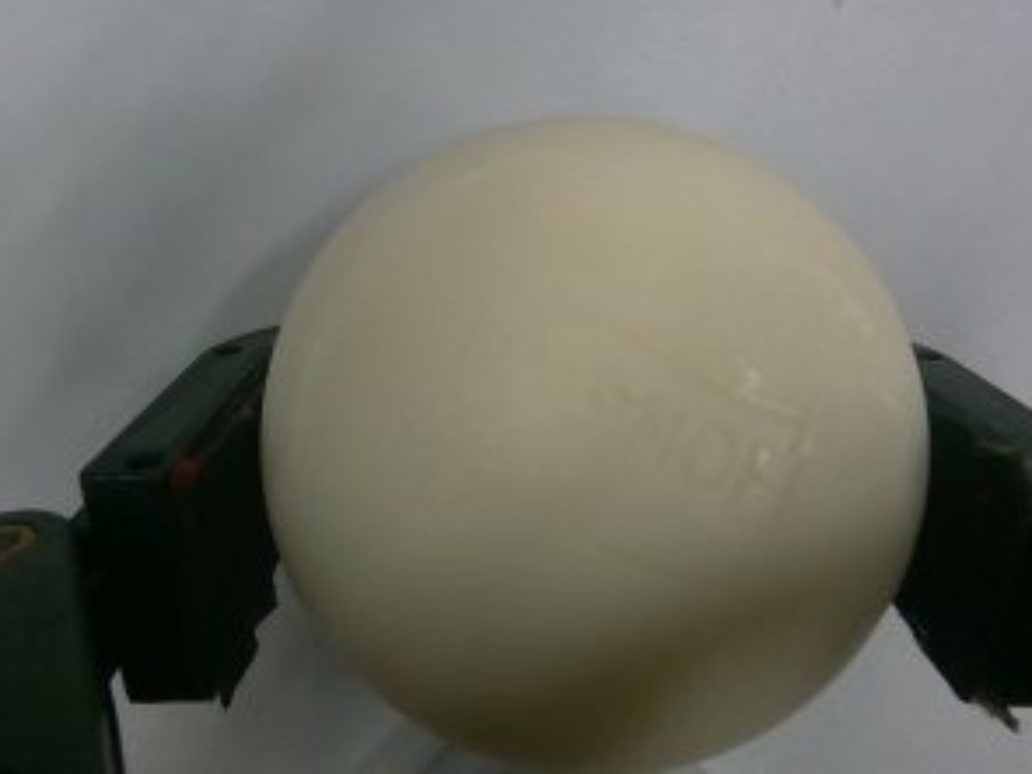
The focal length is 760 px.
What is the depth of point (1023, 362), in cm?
10.6
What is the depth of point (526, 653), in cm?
6.7
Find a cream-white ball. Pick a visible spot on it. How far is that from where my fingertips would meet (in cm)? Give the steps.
Where the fingertips would meet: at (561, 404), depth ≈ 11.4 cm
Cream-white ball: at (596, 446), depth ≈ 6.6 cm
Ahead = object depth - fingertip depth = 6.6 - 11.4 = -4.8 cm
Right of the fingertips ≈ -0.1 cm
Down from the fingertips ≈ 0.1 cm
Total distance = √(ahead² + right² + down²) = √((-4.8)² + (-0.1)² + 0.1²) = 4.8 cm
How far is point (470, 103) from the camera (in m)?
0.106
